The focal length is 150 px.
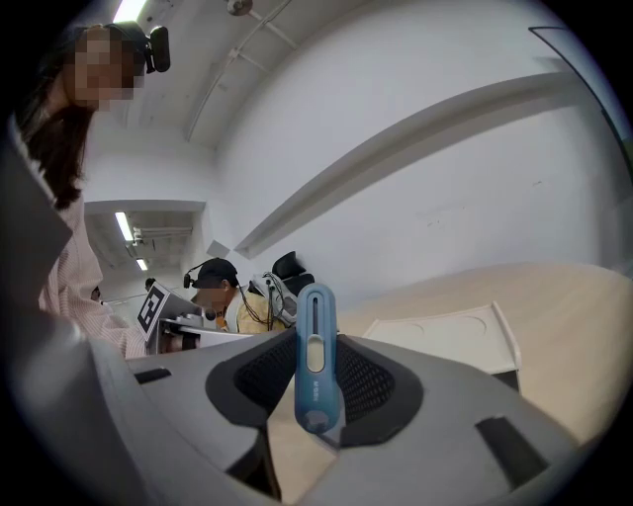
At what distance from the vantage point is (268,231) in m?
1.251

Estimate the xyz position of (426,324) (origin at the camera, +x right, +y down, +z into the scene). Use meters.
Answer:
(0.196, 0.129, 0.220)

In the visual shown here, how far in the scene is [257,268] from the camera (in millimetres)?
1435

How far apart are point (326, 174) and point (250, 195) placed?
0.714 meters

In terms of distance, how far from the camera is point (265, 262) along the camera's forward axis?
1.342 m

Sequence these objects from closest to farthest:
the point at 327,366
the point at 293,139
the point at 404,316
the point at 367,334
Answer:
the point at 327,366 < the point at 367,334 < the point at 404,316 < the point at 293,139

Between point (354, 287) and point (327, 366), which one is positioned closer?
point (327, 366)

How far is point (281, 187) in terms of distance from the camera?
2.998 feet

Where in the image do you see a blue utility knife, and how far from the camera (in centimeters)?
(315, 361), 10.0 centimeters

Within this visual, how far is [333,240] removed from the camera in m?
0.904

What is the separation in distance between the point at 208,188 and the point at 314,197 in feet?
4.595

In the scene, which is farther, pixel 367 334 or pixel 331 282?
pixel 331 282

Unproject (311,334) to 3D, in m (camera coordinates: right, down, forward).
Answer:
(-0.006, 0.062, 0.105)

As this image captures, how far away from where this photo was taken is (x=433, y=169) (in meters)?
0.544

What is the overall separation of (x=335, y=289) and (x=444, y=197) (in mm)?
788

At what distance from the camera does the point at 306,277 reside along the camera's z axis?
950 millimetres

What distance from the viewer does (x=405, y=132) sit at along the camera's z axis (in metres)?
0.546

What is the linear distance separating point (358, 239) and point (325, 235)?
0.709 feet
